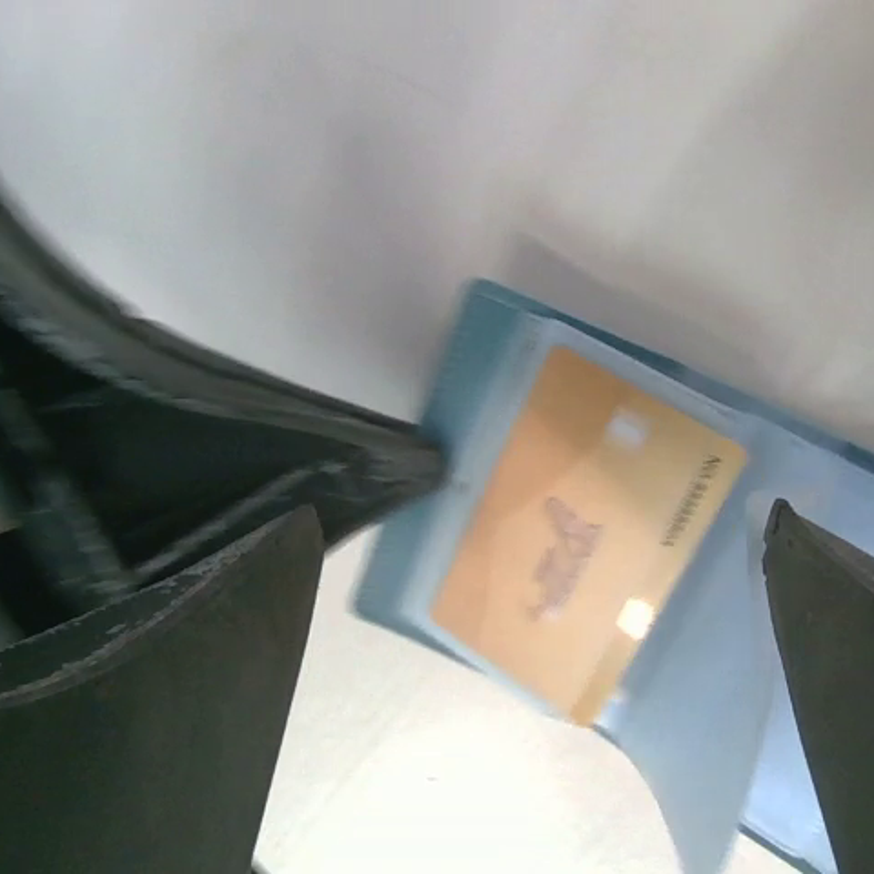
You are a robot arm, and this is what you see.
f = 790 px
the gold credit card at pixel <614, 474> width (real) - 0.056 m.
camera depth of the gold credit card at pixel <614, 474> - 0.200 m.
